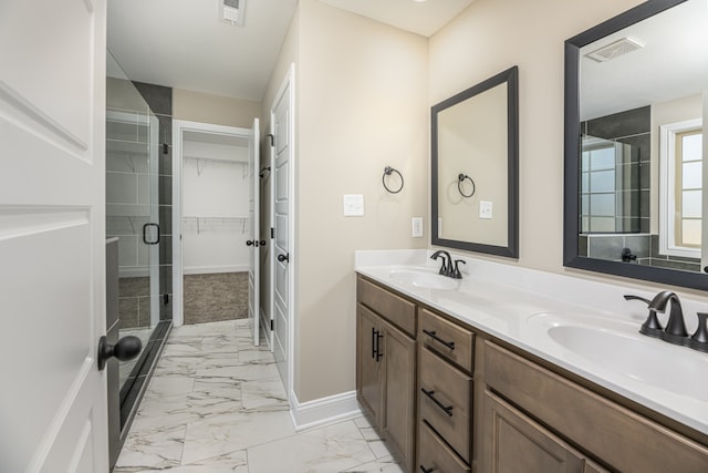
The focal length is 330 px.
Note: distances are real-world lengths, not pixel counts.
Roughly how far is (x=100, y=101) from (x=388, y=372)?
1.56m

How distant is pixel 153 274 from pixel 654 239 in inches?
138

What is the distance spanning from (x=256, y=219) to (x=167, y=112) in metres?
1.51

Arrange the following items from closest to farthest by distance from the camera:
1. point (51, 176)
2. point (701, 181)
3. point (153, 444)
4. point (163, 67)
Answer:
1. point (51, 176)
2. point (701, 181)
3. point (153, 444)
4. point (163, 67)

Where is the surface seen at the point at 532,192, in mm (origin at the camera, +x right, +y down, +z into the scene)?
(854, -212, 1555)

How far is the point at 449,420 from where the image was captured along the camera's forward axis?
1.21 metres

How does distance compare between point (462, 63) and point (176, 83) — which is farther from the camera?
point (176, 83)

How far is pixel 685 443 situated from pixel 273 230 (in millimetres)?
2532

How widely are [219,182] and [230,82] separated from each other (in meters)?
3.09

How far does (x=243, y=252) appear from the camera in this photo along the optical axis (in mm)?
6133

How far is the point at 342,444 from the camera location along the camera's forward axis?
1783 millimetres

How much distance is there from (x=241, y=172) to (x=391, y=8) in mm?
4724

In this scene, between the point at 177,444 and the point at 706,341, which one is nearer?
the point at 706,341

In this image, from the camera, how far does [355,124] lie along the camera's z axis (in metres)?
2.02

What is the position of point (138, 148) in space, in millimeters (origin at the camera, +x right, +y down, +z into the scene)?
(-1741, -707, 2631)

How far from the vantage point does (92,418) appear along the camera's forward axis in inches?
26.7

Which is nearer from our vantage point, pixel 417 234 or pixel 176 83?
pixel 417 234

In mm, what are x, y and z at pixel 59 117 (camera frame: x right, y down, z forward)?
(-461, -185, 508)

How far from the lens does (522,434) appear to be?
0.91 metres

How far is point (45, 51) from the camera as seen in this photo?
0.45m

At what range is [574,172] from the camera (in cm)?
135

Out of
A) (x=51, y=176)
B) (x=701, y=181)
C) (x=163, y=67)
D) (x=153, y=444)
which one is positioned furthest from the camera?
(x=163, y=67)

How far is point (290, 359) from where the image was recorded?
2.12 metres
